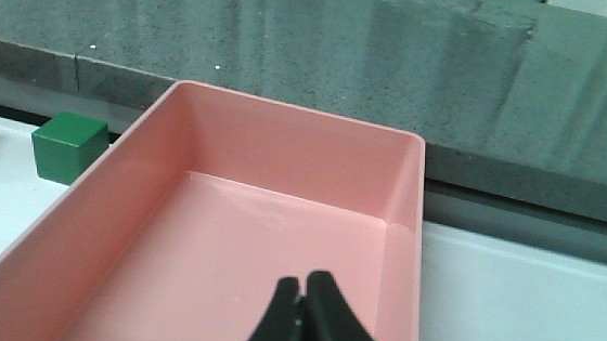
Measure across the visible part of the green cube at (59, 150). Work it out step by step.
Actual size ≈ 7.4 cm
Opposite edges: (36, 173), (92, 118)
Size in the image = sqrt((92 - 36)^2 + (173 - 118)^2) = 78 px
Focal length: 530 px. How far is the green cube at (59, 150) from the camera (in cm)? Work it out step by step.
Depth = focal length * actual size / size in the image = 530 * 7.4 / 78 = 50.3 cm
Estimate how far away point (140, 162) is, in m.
0.448
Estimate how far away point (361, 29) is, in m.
0.741
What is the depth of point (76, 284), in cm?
38.2
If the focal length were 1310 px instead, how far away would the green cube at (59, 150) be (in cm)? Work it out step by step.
Depth = focal length * actual size / size in the image = 1310 * 7.4 / 78 = 124.3 cm
